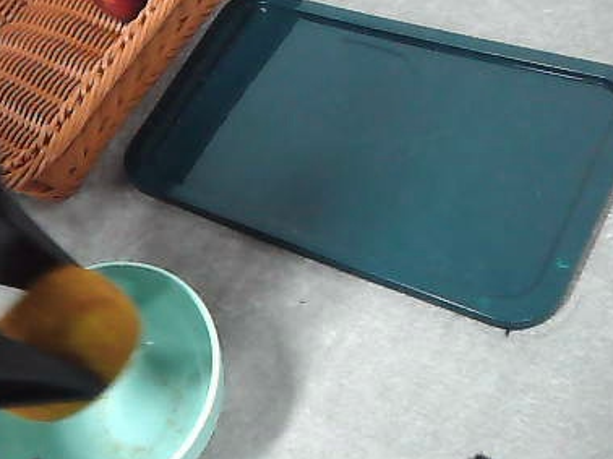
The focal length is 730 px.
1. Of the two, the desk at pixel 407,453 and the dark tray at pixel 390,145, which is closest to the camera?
It looks like the desk is nearer.
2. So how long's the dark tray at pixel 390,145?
I'd put the dark tray at pixel 390,145 at 26.9 cm.
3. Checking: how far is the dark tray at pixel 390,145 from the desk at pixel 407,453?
Approximately 17.7 cm.
